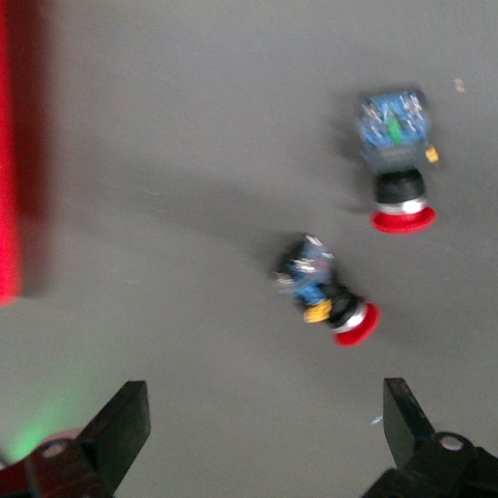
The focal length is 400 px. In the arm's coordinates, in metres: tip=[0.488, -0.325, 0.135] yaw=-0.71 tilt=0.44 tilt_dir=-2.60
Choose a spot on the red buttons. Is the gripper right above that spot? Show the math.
Red buttons: at (326, 291)
Where the gripper would land: (302, 261)
Offset right in the picture ≈ 0.016 m
Offset up in the picture ≈ -0.018 m
Picture right, in the arm's axes = (cos(yaw), sin(yaw)) = (cos(-0.71), sin(-0.71)) = (0.758, -0.652)
Picture up, in the arm's axes = (-sin(yaw), cos(yaw)) = (0.652, 0.758)
Move = offset right * picture right + offset up * picture up = 0.016 * (0.758, -0.652) + (-0.018) * (0.652, 0.758) = (0.000, -0.024) m
New position = tip + move = (0.488, -0.325) + (0.000, -0.024) = (0.488, -0.349) m
Distance to move = sqrt(0.000^2 + (-0.024)^2) = 0.024 m
Lined up (within 0.02 m)? 0.024 >= 0.02, so no
